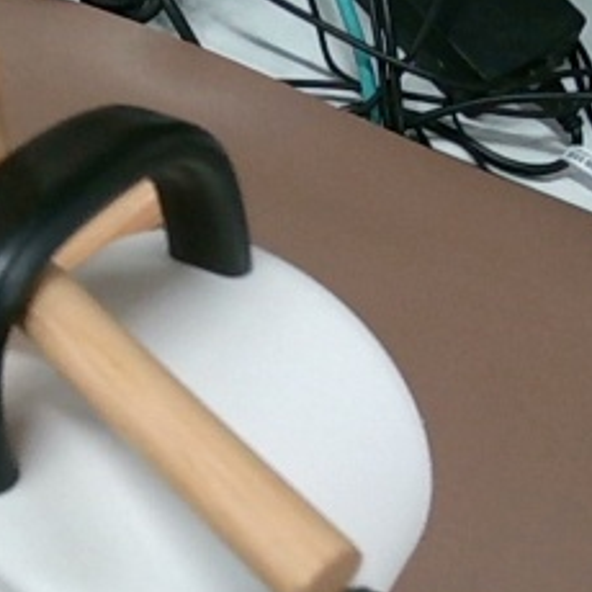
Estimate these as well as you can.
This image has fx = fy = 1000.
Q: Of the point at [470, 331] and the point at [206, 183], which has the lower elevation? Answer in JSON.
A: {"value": "point at [470, 331]"}
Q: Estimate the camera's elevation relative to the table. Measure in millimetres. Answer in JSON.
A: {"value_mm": 434}
